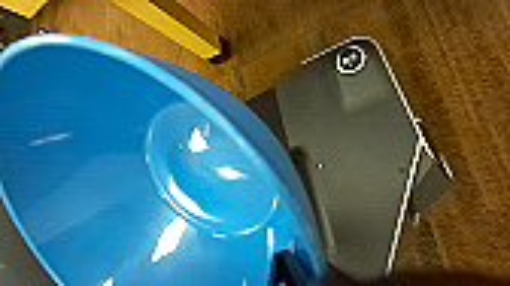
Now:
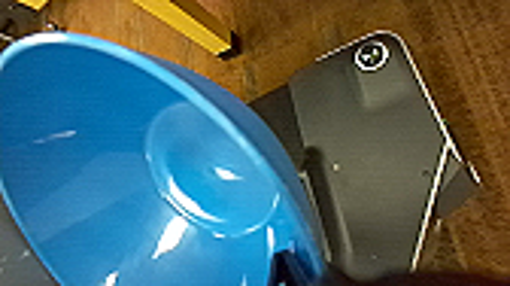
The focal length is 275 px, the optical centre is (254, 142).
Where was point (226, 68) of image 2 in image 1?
[216, 73]
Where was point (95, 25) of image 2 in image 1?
[87, 32]
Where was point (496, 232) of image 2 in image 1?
[474, 226]
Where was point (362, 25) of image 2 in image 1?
[344, 31]
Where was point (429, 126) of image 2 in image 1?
[403, 124]
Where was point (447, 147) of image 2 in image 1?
[420, 145]
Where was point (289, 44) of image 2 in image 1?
[276, 49]
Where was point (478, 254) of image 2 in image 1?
[458, 247]
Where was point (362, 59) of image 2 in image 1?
[342, 62]
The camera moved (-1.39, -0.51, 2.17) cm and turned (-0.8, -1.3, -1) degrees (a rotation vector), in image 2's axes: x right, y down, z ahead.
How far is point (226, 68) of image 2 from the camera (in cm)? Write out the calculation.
In image 1: (216, 73)
Lens distortion: small
Corrected for the turn = (216, 73) rotated by (0.8, 1.3, 1) degrees = (223, 69)
Disparity in x = 223 - 226 = -3 px, too small to triangulate
Estimated depth ≈ 106.3 cm
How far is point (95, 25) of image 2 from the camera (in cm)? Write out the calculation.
In image 1: (87, 32)
Lens distortion: small
Corrected for the turn = (87, 32) rotated by (0.8, 1.3, 1) degrees = (96, 26)
Disparity in x = 96 - 95 = 1 px, too small to triangulate
Estimated depth ≈ 172.5 cm
